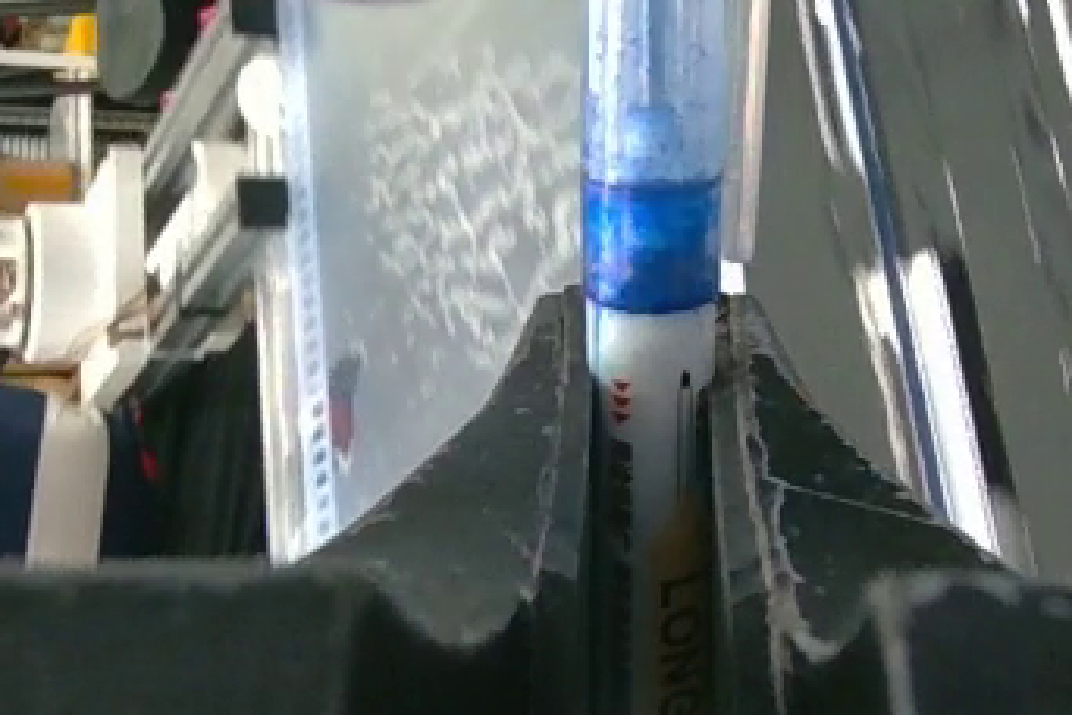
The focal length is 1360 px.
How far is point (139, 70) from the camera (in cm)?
216.1
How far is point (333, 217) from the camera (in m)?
0.630
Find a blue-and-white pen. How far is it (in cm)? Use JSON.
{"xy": [659, 130], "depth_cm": 10.7}
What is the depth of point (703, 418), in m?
0.107
